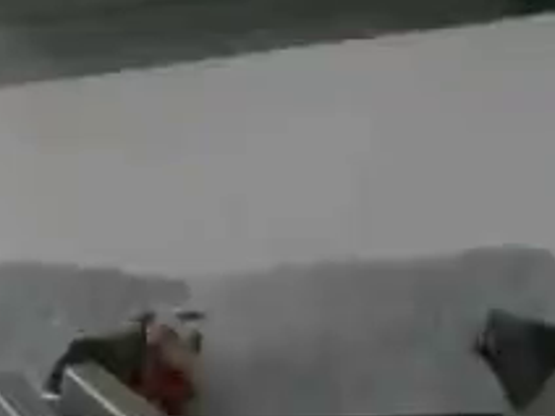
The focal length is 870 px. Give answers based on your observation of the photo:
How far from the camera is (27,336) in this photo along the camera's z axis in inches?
10.15

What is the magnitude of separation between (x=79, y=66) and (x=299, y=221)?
1136 mm

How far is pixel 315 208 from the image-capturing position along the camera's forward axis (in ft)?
1.07

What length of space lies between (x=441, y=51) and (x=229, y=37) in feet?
3.21

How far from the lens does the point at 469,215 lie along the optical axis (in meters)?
0.31

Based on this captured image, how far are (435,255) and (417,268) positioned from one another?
0.102ft

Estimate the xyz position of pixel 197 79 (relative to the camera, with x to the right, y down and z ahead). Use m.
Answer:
(-0.039, -0.064, 0.430)

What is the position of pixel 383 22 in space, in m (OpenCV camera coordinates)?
(0.172, -0.300, 1.381)

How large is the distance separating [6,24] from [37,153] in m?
1.04

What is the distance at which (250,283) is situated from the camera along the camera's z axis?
269 millimetres

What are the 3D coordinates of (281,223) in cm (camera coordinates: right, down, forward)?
(0.2, 0.5, 31.9)

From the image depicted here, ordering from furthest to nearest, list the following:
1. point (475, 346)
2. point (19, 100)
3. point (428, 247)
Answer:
point (19, 100), point (428, 247), point (475, 346)

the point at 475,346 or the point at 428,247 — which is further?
the point at 428,247

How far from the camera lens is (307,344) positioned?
9.76 inches

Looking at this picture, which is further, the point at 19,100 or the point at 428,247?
the point at 19,100

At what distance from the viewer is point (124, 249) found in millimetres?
315

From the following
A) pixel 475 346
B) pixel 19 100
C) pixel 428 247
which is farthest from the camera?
pixel 19 100

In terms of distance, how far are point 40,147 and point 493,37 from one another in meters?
0.23

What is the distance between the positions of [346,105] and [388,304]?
0.15 m

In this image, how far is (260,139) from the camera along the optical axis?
1.223ft

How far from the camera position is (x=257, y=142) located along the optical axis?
14.60 inches

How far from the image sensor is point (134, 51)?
1.38m
